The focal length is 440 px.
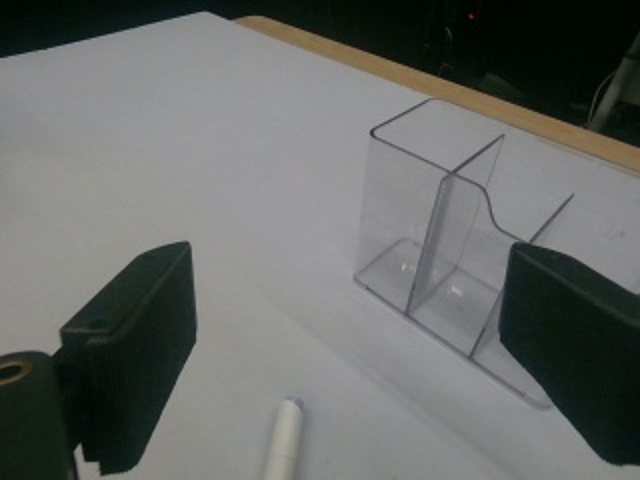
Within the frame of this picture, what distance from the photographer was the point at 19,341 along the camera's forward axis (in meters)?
0.225

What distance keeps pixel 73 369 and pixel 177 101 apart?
44.2 cm

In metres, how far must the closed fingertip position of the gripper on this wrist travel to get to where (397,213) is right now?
0.114

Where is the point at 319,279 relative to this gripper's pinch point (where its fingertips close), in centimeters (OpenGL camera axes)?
(-0.4, -1.8, -16.1)

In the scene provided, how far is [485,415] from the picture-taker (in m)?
0.212

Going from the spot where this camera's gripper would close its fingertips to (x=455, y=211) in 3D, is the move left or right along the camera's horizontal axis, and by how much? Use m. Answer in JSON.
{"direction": "right", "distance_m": 0.056}

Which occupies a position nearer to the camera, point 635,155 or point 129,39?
point 635,155

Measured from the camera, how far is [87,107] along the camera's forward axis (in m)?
0.432

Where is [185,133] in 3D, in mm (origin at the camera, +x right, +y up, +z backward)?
(-128, 101, -403)

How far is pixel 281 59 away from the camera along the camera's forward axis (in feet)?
1.820

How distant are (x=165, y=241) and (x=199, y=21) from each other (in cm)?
51.1

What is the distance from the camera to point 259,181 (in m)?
0.350

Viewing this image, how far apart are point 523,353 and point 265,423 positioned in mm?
145

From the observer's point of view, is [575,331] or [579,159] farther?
[579,159]

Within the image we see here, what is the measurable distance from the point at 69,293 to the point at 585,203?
28.6 cm

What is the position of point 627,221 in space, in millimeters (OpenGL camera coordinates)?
(142, 9, -207)

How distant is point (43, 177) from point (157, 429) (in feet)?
0.817

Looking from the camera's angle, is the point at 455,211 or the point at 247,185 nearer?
the point at 455,211

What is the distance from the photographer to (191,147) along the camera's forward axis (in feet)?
1.258

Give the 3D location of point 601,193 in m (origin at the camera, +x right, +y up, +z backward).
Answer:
(0.133, 0.022, -0.211)

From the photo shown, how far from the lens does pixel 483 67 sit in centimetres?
207.4

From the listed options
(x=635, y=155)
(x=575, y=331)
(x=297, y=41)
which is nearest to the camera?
(x=575, y=331)

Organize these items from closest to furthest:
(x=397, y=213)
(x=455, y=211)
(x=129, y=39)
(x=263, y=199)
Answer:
(x=455, y=211) → (x=397, y=213) → (x=263, y=199) → (x=129, y=39)

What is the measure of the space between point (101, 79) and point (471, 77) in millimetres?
2029

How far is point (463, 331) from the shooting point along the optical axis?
23.1 cm

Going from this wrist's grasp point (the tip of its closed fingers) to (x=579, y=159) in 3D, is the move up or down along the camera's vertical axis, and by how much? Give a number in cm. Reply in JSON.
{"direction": "up", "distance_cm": 4.5}

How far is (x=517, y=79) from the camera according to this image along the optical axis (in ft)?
6.377
